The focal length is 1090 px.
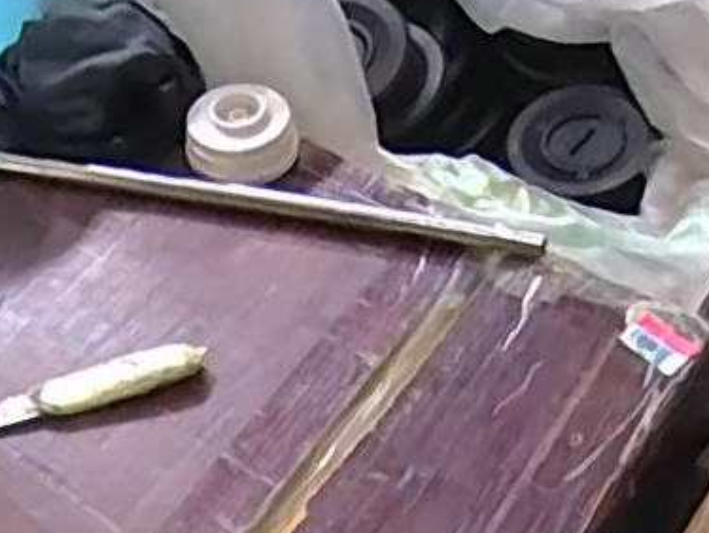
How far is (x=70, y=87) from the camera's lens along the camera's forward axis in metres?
0.656

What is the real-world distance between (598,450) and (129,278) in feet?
0.903

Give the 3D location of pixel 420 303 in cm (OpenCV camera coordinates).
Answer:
(3.6, 2.0, 59.8)

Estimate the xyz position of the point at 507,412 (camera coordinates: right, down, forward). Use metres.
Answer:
(0.078, 0.074, 0.552)

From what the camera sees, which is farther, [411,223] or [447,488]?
[411,223]

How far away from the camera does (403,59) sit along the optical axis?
2.953ft

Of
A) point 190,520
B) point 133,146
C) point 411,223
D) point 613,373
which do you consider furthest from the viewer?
point 133,146

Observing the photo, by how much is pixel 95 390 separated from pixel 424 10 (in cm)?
49.7

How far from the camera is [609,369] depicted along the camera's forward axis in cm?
57.7

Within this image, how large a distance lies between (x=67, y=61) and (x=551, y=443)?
1.199 feet

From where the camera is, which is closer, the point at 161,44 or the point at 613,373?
the point at 613,373

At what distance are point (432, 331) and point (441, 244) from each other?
2.38 inches

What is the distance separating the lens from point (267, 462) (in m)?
0.538

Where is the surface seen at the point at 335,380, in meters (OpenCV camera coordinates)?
(-0.010, 0.060, 0.567)

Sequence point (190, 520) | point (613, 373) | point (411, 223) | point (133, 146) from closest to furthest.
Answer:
point (190, 520) < point (613, 373) < point (411, 223) < point (133, 146)

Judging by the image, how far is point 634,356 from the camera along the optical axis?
582mm

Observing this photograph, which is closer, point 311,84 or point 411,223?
point 411,223

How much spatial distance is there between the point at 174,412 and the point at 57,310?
99 millimetres

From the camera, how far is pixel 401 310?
597mm

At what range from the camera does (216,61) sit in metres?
0.706

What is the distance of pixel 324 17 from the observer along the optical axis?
2.332ft

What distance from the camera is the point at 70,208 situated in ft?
2.159

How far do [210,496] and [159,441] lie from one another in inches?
1.72
